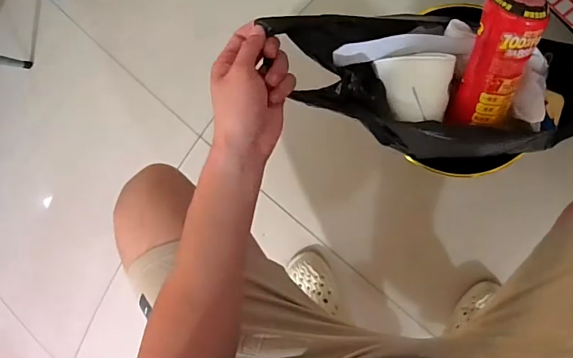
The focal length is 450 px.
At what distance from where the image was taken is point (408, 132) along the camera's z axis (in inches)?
19.16

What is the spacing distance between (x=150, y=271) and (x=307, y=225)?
45.0cm

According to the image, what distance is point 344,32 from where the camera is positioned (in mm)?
452

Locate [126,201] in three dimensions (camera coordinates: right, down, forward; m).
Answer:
(-0.200, 0.020, 0.531)

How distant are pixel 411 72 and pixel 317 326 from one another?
1.024 ft

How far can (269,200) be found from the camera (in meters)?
0.92

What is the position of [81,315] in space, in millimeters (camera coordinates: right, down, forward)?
(-582, 335, 1100)

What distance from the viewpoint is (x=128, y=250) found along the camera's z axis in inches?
20.33

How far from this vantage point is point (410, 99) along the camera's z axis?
1.520ft

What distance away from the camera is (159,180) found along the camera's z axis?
21.20 inches

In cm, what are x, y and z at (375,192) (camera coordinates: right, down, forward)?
(17.3, 2.7, 85.3)

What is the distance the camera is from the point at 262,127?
41.1cm

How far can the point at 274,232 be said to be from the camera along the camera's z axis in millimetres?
923

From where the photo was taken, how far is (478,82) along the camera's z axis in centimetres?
42.0
